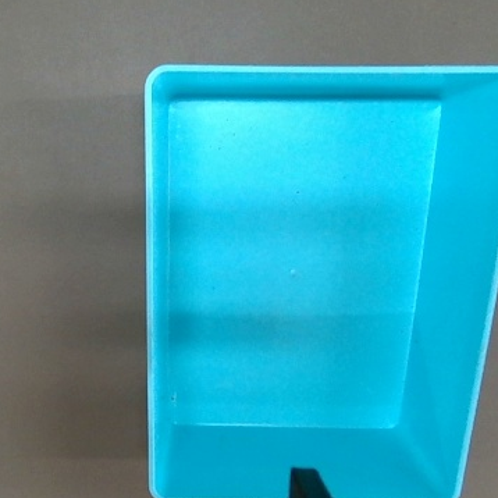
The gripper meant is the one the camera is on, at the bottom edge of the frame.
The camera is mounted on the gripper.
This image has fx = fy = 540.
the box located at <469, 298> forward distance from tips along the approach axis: 0.23 meters
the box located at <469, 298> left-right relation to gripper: Right
